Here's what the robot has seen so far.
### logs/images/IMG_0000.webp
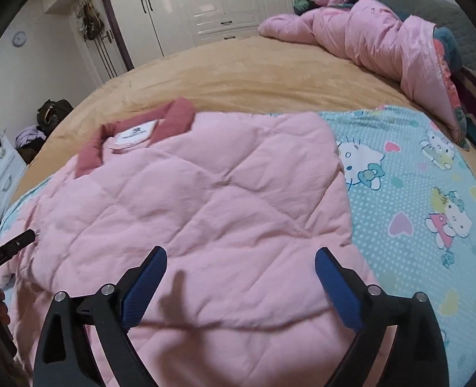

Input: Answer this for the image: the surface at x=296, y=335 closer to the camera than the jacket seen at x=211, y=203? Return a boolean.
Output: True
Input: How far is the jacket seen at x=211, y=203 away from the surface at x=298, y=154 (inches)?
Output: Around 3 inches.
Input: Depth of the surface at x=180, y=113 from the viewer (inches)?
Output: I'd say 10 inches.
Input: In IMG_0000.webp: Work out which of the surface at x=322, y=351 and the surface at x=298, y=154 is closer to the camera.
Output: The surface at x=322, y=351.
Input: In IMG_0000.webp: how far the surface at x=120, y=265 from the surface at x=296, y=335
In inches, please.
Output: About 5 inches.
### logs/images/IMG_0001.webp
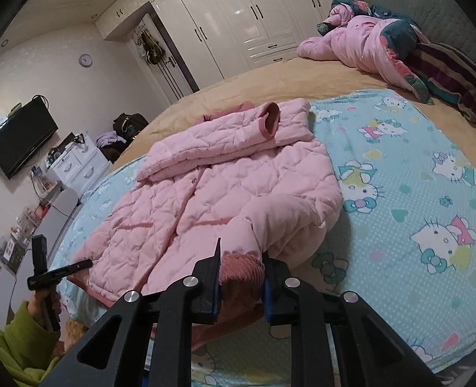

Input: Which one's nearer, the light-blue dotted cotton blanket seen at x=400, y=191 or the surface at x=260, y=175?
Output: The light-blue dotted cotton blanket seen at x=400, y=191 is closest.
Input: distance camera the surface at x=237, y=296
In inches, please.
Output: It's roughly 3 inches from the lens.
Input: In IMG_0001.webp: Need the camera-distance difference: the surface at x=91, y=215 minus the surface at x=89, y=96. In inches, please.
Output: That's about -43 inches.
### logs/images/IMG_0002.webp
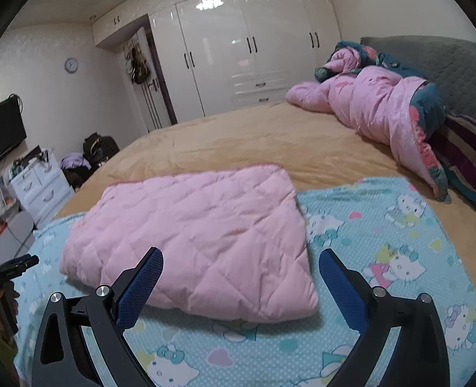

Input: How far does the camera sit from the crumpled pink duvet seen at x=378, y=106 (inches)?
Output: It's 18 inches away.
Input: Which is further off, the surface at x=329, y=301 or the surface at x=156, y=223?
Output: The surface at x=156, y=223, by depth.
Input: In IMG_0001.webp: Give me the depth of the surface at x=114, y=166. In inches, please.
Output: Estimated at 39 inches.
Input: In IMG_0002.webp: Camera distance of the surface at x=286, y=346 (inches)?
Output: Approximately 7 inches.
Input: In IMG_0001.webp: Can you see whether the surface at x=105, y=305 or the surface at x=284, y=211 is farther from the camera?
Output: It's the surface at x=105, y=305.
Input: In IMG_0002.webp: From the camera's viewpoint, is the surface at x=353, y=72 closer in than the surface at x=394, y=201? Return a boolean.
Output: False
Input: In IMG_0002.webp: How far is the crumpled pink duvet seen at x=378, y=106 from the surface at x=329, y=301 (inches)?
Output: ~23 inches
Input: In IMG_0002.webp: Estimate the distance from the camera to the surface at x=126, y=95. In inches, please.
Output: 103 inches from the camera.
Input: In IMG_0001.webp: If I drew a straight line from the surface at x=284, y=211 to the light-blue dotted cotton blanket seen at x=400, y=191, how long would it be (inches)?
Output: Best guess: 9 inches.
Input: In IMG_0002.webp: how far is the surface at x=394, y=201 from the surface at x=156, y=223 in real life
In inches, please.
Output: They're about 19 inches apart.
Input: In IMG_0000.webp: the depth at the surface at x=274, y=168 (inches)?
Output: About 6 inches from the camera.
